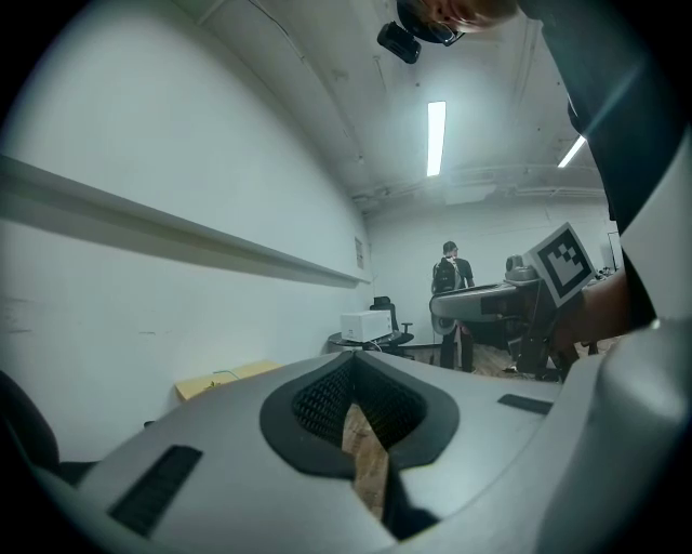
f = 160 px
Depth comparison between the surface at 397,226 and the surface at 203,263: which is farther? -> surface at 397,226
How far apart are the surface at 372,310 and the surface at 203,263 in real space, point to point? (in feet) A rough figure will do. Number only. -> 8
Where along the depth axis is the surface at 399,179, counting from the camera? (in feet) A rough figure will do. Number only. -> 8
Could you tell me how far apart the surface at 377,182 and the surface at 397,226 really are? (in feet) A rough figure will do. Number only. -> 3
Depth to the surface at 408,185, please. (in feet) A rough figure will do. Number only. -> 8
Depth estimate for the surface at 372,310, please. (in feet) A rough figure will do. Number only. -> 9
